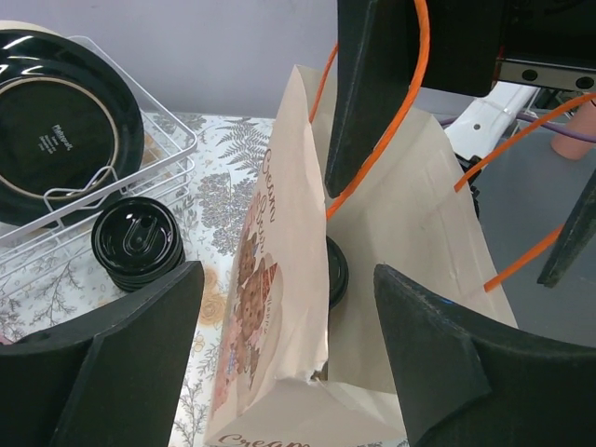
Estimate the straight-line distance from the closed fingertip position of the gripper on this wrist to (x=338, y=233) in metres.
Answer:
0.25

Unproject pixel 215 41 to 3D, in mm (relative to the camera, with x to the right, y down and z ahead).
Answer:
(-123, -303, 592)

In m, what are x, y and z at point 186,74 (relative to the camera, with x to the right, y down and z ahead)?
(-0.181, -0.266, 0.632)

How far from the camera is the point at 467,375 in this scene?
0.235 ft

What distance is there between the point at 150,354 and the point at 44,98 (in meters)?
0.41

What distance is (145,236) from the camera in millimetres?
406

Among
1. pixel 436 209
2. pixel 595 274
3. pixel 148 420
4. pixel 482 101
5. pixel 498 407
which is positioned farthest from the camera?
pixel 595 274

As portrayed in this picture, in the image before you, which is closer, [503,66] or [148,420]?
[148,420]

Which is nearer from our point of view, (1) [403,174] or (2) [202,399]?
(1) [403,174]

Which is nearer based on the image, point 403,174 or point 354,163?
point 354,163

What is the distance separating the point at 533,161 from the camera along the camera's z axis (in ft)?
2.27

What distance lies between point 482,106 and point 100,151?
1.488 feet

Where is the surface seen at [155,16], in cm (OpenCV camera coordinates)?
(-20.9, -32.4, 55.6)

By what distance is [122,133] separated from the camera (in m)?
0.45

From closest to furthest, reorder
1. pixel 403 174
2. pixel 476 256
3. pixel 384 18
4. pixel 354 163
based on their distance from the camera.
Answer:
pixel 384 18 < pixel 354 163 < pixel 476 256 < pixel 403 174

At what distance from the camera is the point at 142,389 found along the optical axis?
91 mm

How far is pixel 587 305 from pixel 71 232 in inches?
28.15

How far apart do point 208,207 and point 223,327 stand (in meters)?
0.20

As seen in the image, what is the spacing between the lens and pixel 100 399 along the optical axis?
0.234 ft

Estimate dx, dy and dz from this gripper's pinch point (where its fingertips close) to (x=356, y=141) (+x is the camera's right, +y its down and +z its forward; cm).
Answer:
(2.9, -5.5, 0.7)

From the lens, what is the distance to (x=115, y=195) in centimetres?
43.1

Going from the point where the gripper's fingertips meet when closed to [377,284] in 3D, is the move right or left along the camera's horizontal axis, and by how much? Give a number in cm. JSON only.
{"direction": "right", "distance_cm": 3.6}

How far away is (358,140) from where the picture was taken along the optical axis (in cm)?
15.7

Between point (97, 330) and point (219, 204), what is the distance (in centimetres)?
46.6

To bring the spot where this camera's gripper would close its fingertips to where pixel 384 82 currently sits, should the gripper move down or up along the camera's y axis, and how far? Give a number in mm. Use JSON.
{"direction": "up", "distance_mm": 81}

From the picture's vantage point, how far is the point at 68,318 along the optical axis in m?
0.41

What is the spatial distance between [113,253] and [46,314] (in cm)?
11.7
